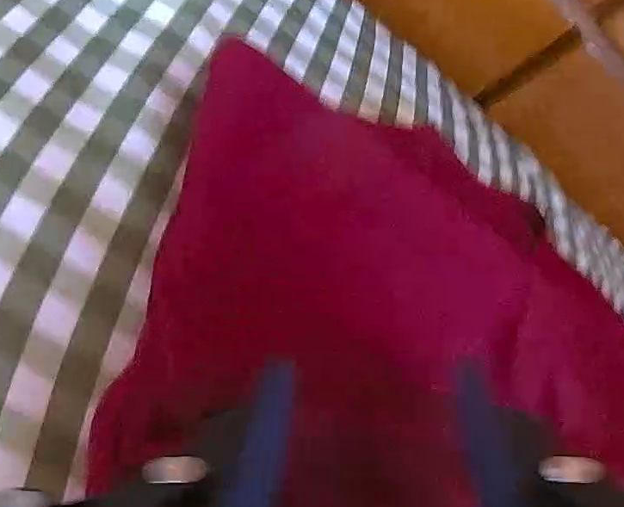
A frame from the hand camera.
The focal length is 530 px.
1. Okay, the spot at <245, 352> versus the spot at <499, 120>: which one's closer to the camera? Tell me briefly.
the spot at <245, 352>
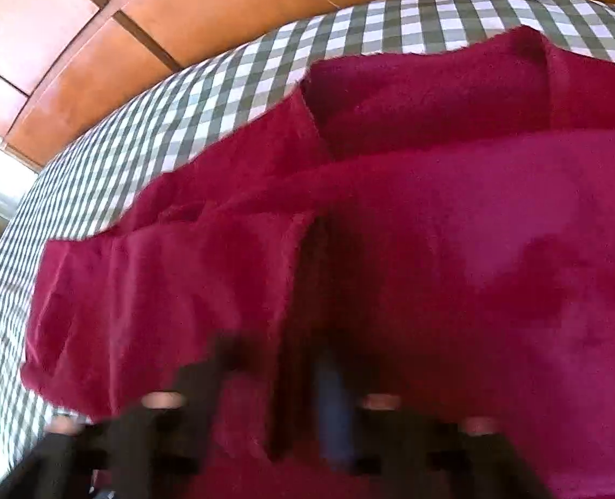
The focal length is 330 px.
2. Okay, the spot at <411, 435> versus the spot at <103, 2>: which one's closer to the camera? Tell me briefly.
the spot at <411, 435>
